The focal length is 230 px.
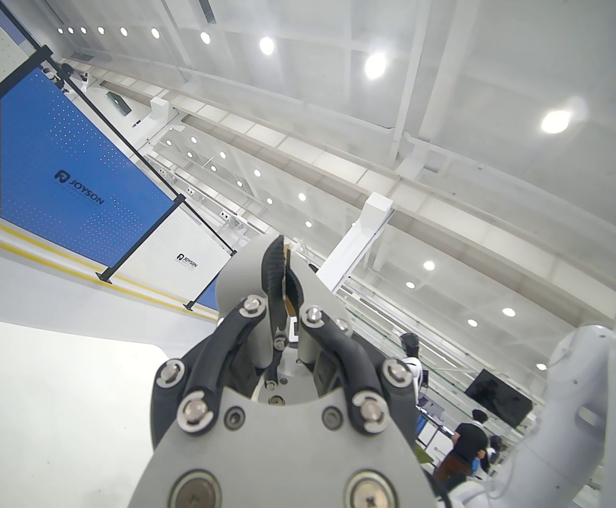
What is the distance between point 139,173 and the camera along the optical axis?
1.931m

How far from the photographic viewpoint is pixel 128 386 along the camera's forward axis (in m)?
0.456

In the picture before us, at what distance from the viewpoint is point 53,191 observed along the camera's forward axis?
1527mm

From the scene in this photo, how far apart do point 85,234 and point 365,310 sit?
27.882 ft

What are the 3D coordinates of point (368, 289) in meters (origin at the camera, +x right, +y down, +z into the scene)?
(2.976, 1.255, 8.822)

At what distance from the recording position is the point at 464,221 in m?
5.686

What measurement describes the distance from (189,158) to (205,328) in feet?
28.824

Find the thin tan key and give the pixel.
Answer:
(290, 307)

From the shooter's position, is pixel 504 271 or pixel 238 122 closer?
pixel 504 271

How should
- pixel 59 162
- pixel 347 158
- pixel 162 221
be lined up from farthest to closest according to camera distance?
pixel 347 158 → pixel 162 221 → pixel 59 162

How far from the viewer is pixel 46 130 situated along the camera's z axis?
1.323m

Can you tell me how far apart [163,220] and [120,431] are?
2.339 metres

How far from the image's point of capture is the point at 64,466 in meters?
0.246

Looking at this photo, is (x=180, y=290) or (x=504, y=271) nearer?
(x=180, y=290)

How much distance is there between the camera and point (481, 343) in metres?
7.822

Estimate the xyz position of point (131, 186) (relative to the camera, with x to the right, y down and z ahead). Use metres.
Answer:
(-1.383, -0.605, 1.937)

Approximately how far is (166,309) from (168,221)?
105.3cm

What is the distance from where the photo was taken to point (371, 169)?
6644 millimetres
